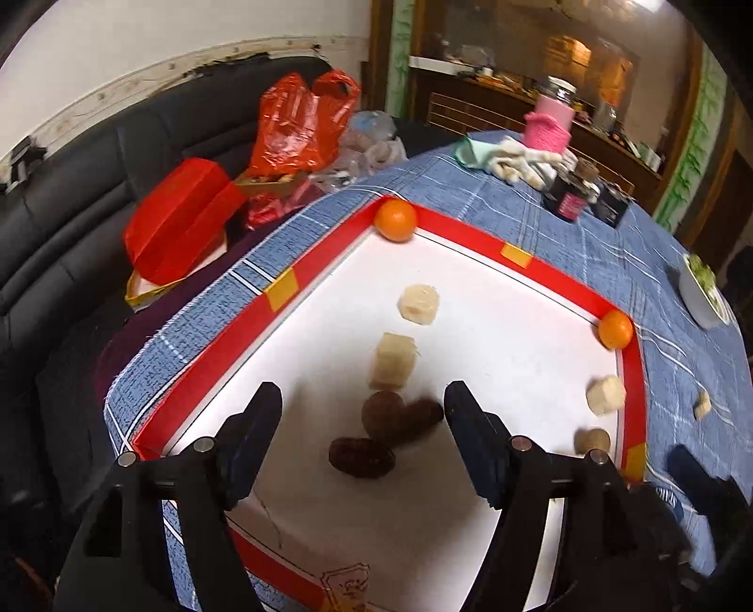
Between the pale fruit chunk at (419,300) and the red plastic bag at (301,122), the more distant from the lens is the red plastic bag.
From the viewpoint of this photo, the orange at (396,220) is 22.1 cm away.
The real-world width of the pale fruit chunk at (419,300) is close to 2.4 cm.
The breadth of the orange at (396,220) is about 3.4 cm.
